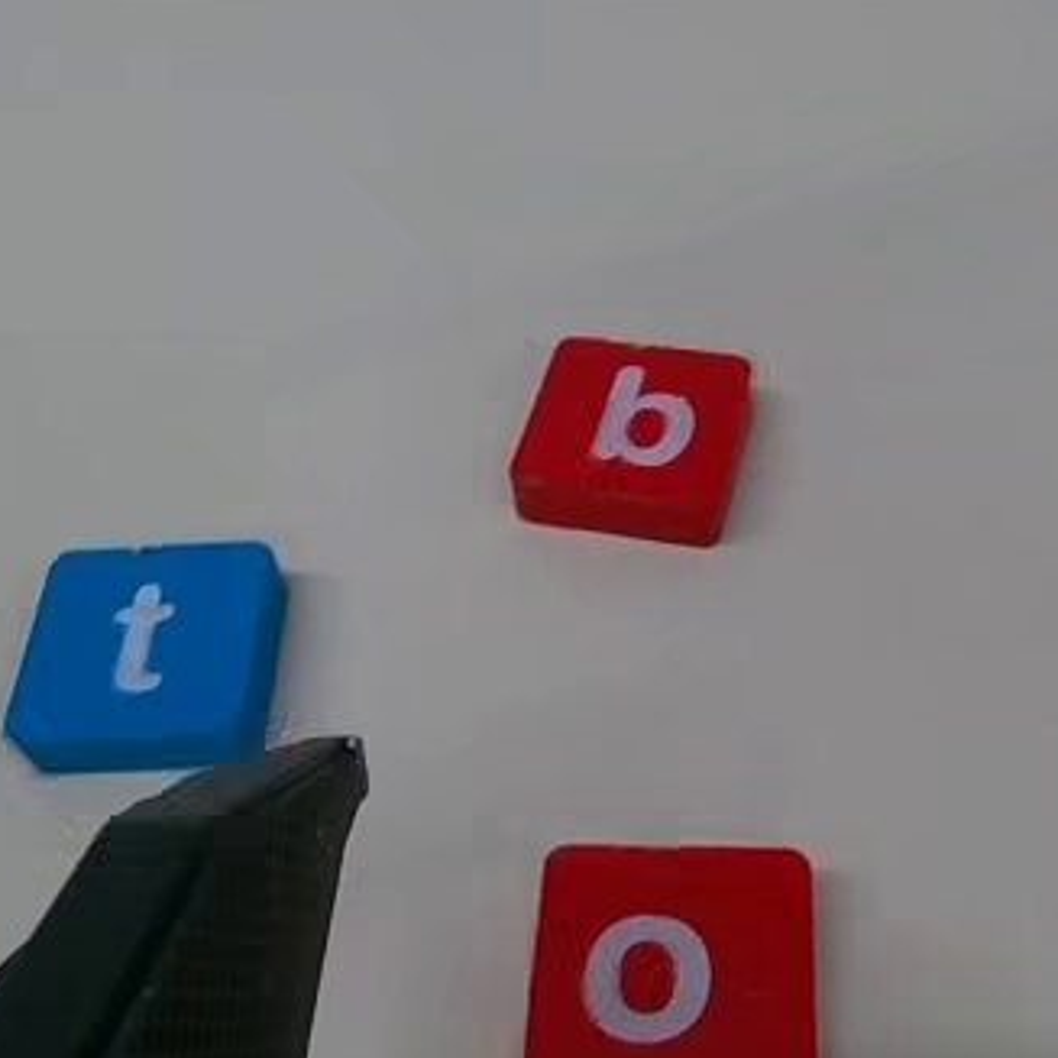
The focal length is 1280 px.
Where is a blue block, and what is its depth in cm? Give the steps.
Location: (150, 651)
Edge pixels: (24, 662), (276, 652)
Apparent size = sqrt((276 - 24)^2 + (662 - 652)^2) = 252 px
Real size ≈ 3.5 cm
Distance = focal length * real size / apparent size = 1280 * 3.5 / 252 = 17.8 cm
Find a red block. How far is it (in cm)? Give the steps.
Location: (674, 952)
Edge pixels: (533, 990), (814, 995)
Apparent size = sqrt((814 - 533)^2 + (995 - 990)^2) = 281 px
Real size ≈ 3.3 cm
Distance = focal length * real size / apparent size = 1280 * 3.3 / 281 = 15.0 cm
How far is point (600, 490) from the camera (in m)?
0.195
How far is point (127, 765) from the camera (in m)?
0.179
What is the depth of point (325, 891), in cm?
9.6
